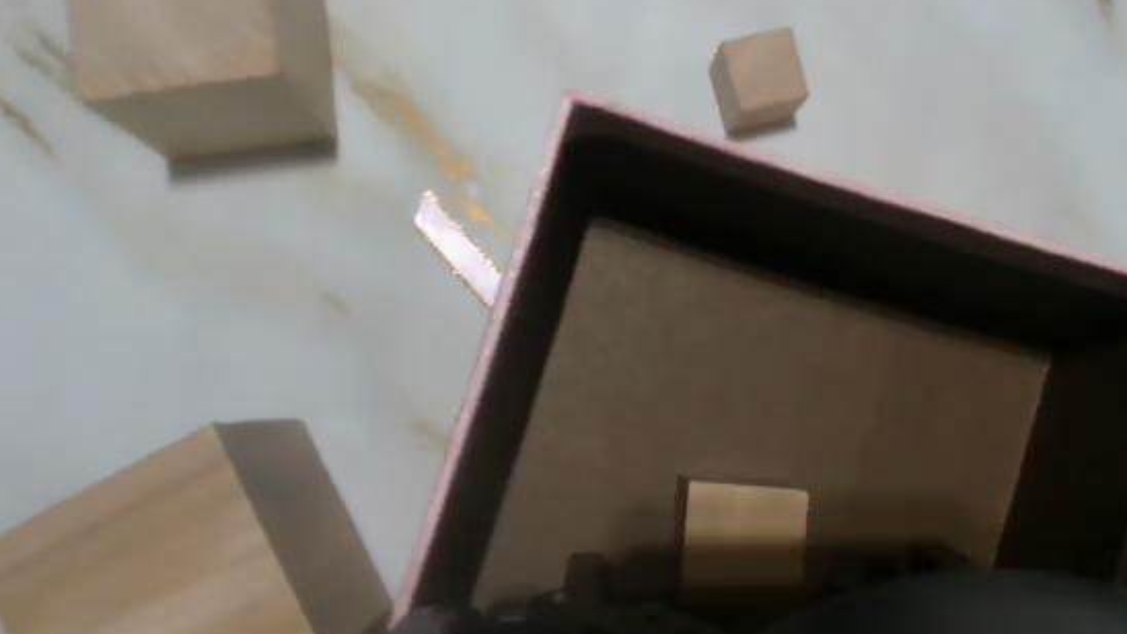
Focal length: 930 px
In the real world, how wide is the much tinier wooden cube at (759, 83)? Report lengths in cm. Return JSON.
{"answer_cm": 2.4}

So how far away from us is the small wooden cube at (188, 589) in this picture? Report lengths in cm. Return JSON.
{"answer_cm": 20.2}

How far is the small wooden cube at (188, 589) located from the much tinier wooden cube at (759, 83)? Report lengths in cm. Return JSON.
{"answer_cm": 18.3}

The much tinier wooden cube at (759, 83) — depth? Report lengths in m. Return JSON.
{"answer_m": 0.243}

